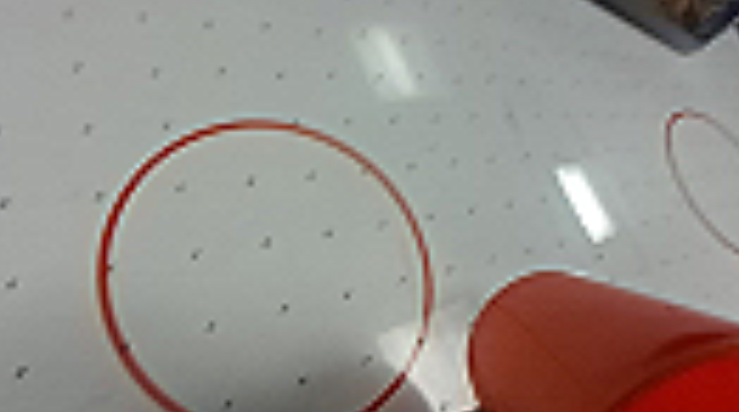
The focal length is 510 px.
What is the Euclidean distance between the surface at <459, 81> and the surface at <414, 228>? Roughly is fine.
roughly 10 centimeters
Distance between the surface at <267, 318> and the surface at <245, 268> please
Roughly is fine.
My estimate is 2 centimeters.
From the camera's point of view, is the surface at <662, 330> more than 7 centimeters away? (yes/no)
yes
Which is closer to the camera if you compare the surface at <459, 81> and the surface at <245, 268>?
The surface at <245, 268> is the nearer one.
